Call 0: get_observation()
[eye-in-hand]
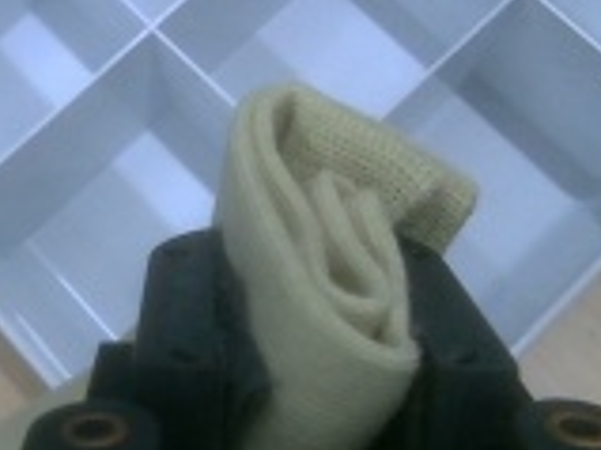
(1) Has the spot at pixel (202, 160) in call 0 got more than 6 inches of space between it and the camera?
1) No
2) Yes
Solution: 2) Yes
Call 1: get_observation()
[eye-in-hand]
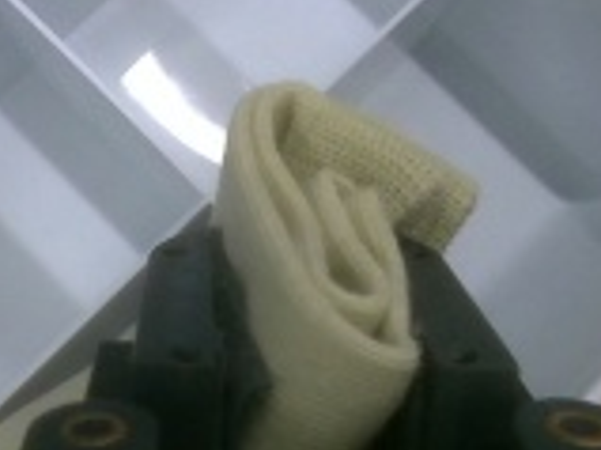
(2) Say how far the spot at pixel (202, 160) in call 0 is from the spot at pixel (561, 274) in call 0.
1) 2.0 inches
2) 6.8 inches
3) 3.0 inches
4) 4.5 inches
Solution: 4) 4.5 inches
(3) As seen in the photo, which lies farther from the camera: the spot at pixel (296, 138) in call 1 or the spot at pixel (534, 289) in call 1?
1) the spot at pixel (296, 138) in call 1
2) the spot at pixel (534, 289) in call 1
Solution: 2) the spot at pixel (534, 289) in call 1
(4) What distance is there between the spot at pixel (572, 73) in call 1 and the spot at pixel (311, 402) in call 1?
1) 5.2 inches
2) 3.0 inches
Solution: 1) 5.2 inches
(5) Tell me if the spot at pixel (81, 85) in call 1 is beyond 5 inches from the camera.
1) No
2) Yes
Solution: 2) Yes
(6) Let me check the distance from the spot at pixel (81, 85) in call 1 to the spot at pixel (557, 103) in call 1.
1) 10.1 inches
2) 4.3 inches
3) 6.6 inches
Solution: 2) 4.3 inches
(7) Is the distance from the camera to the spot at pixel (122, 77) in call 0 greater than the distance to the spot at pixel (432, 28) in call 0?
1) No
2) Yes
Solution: 1) No
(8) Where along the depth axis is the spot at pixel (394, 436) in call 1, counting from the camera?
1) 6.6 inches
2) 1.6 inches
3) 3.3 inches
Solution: 3) 3.3 inches
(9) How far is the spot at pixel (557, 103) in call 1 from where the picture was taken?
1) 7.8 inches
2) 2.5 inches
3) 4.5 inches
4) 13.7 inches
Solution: 1) 7.8 inches
